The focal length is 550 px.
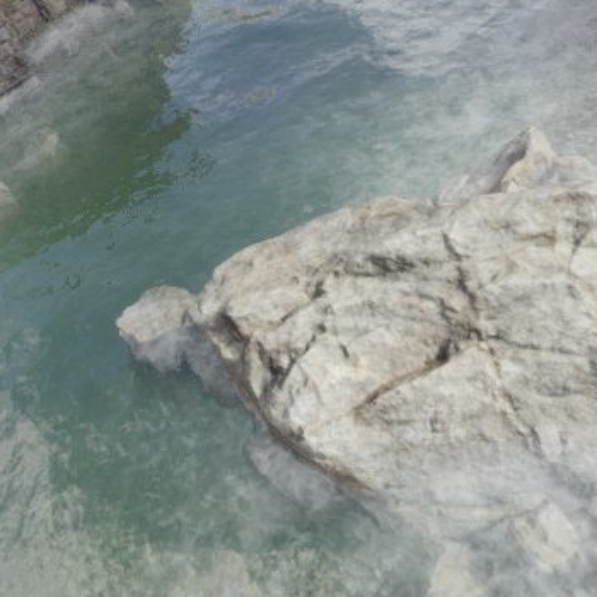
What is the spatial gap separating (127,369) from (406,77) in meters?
12.0

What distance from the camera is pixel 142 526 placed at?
963cm

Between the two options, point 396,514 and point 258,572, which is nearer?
point 396,514

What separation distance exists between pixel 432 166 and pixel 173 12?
50.3 feet

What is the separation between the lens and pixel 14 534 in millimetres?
9993

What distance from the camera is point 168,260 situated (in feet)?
45.1

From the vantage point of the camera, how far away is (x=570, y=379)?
7.58 metres

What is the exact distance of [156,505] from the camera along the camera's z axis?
9.81 meters

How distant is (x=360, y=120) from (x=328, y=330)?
1011 cm

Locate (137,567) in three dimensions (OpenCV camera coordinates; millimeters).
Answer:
(-2712, 4421, 9211)

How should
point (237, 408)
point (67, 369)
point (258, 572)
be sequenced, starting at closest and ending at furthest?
point (258, 572)
point (237, 408)
point (67, 369)

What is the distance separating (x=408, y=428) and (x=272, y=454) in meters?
2.17

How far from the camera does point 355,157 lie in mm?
14574

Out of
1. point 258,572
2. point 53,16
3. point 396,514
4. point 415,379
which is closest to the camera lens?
point 415,379

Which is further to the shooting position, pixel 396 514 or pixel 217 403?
pixel 217 403

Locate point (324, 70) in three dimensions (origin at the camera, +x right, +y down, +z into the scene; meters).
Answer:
(0.84, -7.76, 18.10)

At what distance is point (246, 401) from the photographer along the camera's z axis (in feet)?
29.7

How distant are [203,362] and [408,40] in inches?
544

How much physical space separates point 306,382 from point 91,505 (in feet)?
17.4

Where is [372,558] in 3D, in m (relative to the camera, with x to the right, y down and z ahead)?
(1.04, 3.78, 8.43)

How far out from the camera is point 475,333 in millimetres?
7594

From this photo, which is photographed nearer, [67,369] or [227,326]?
[227,326]

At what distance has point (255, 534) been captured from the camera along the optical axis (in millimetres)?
9073
